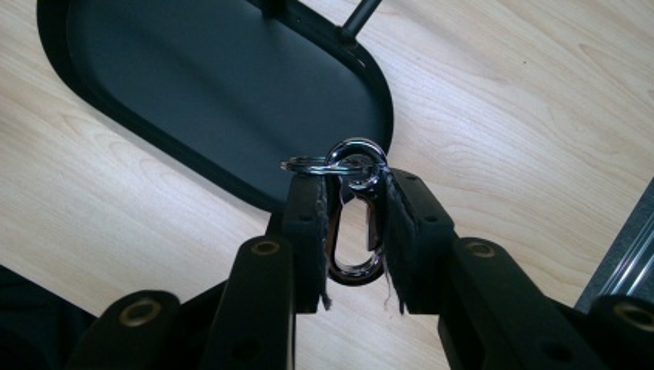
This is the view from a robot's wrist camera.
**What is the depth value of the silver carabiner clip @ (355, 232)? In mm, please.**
297

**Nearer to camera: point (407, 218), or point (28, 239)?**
point (407, 218)

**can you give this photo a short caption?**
gripper holding a metal clip near a dark tray

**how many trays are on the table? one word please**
one

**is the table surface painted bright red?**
no, it's light wood

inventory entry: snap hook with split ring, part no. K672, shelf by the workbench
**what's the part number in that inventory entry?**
K672

